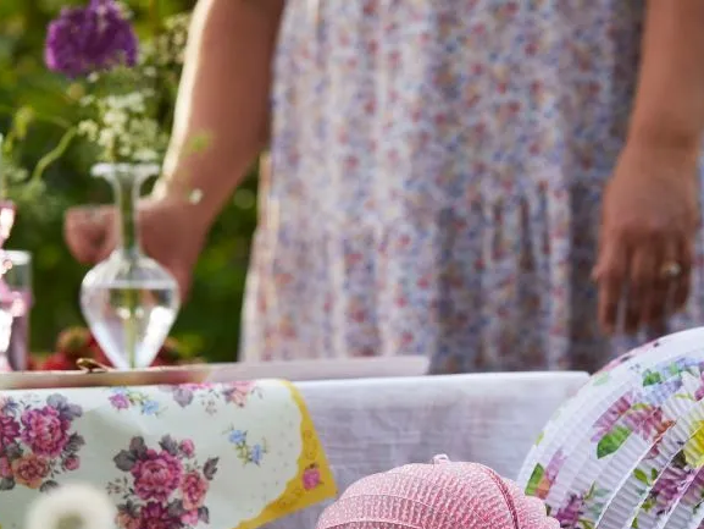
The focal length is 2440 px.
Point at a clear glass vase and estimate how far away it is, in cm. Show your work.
Location: (128, 280)
Opposite edges: (123, 164), (132, 368)
Apparent size = √((132 - 123)² + (368 - 164)²) = 204 px
Physical size ≈ 18.4 cm
Depth = focal length × physical size / apparent size = 2440 × 18.4 / 204 = 220.1 cm
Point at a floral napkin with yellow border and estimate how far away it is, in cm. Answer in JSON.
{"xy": [138, 469], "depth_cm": 193.4}
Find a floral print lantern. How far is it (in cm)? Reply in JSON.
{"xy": [702, 525], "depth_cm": 182.6}
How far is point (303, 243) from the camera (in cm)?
275.9
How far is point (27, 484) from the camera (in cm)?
190.0
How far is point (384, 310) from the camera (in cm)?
264.7
